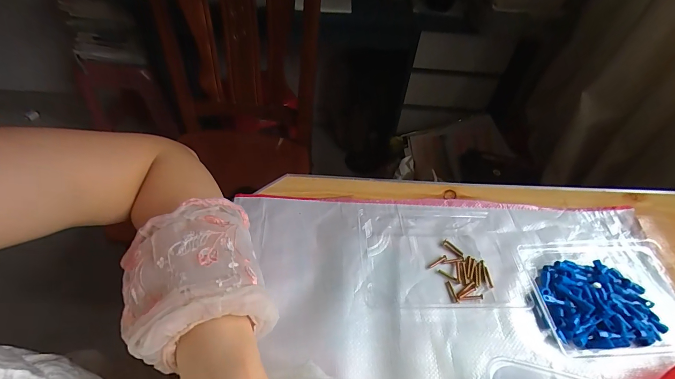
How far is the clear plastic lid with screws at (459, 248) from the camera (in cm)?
39.0
